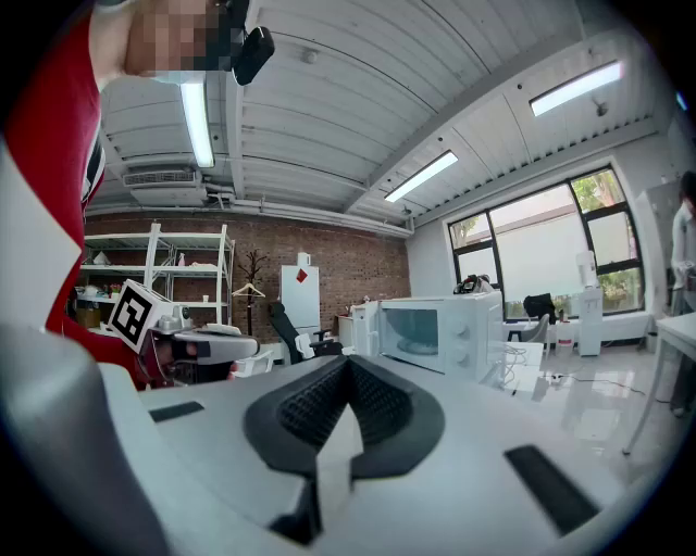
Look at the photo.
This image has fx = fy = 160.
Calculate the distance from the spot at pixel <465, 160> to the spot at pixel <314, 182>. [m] 2.36m
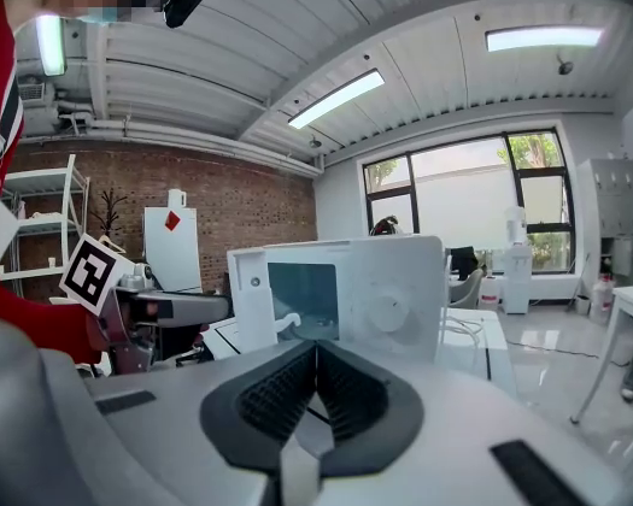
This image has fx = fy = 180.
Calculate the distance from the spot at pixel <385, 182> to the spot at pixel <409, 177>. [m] 0.46m
